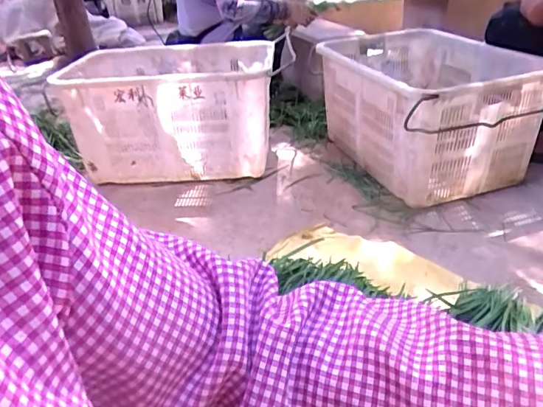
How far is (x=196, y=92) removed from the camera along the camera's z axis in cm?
131.4

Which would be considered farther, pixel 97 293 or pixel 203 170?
pixel 203 170

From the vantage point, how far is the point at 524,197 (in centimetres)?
149.0

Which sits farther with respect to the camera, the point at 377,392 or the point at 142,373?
the point at 377,392

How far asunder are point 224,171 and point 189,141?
0.481 ft

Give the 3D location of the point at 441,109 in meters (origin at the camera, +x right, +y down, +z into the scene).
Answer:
(0.455, -0.252, 1.241)

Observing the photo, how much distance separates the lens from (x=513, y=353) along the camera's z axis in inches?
8.99

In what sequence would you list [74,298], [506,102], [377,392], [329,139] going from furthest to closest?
1. [329,139]
2. [506,102]
3. [377,392]
4. [74,298]

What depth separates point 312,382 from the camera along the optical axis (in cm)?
25.7

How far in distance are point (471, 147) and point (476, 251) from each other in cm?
34.0

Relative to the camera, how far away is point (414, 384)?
23.3 centimetres

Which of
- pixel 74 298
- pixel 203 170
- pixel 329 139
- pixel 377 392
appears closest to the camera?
pixel 74 298

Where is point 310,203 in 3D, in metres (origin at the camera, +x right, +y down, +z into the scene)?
(0.121, 0.001, 1.426)

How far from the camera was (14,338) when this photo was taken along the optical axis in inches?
6.43

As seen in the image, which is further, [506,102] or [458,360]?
[506,102]

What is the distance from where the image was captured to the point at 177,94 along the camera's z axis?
1346 millimetres

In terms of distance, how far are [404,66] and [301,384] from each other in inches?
78.77

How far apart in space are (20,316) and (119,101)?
1.261 meters

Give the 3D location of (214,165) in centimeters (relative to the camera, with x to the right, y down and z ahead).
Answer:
(-18.4, -12.2, 148.9)

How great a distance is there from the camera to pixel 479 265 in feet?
4.054

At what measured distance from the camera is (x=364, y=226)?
137.0 cm

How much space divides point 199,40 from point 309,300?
5.199 ft

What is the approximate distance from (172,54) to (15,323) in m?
1.535
